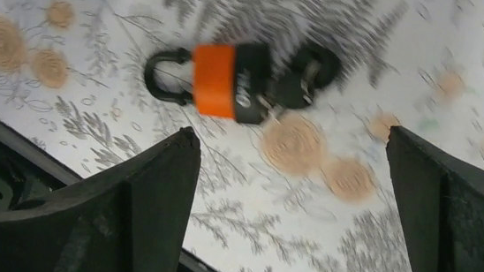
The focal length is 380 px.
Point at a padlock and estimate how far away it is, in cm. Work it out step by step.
Location: (232, 72)
Opposite edges: (207, 45), (207, 115)
Size in the image = 115 - 45 = 70 px
True size ≈ 4.0 cm
Distance from the camera = focal length · true size / size in the image = 380 · 4.0 / 70 = 21.7 cm
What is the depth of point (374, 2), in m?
0.206
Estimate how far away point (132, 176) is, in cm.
9.4
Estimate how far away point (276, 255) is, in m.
0.256
